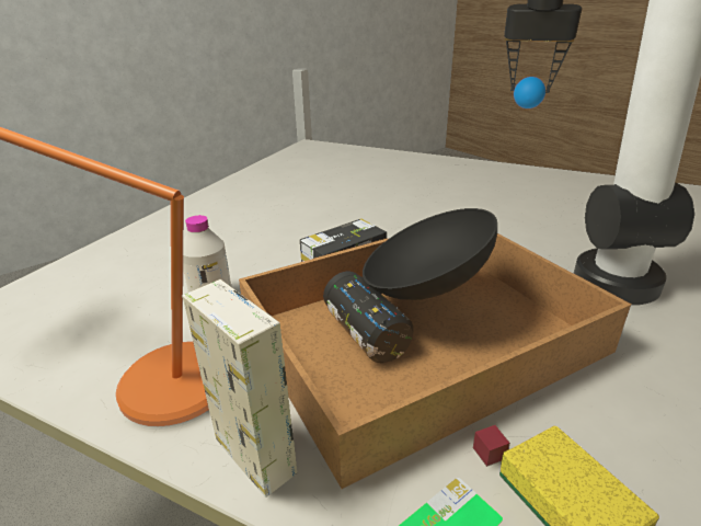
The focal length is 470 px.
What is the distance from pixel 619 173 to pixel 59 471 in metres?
1.620

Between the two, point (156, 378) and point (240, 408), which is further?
point (156, 378)

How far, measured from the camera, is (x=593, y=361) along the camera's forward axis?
23.27 inches

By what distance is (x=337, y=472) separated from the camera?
44.6 cm

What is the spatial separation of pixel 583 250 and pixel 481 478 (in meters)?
0.541

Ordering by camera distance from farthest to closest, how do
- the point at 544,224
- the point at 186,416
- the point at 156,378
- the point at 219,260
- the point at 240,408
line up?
the point at 544,224
the point at 219,260
the point at 156,378
the point at 186,416
the point at 240,408

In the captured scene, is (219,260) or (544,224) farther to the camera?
(544,224)

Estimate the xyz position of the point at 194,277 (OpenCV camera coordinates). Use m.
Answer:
(-0.222, 0.021, 0.670)

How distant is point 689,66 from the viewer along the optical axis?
1.902 ft

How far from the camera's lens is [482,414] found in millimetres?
517

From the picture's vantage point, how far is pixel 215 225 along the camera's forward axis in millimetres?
971

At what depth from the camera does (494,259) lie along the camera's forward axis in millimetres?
761

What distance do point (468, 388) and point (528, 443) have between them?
0.073m

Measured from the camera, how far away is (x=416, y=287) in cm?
55.9

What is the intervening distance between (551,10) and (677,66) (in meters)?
0.413

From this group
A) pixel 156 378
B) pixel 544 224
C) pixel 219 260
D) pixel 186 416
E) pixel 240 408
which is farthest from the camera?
pixel 544 224

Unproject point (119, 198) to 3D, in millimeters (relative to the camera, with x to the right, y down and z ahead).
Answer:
(-1282, -356, 2621)

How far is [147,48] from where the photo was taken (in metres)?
2.425

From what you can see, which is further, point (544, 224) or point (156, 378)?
point (544, 224)

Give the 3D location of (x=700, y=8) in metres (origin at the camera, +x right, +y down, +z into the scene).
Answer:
(0.413, -0.300, 0.556)

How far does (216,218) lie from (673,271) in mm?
855

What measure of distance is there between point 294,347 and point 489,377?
25.8 centimetres

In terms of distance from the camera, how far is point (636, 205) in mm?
646
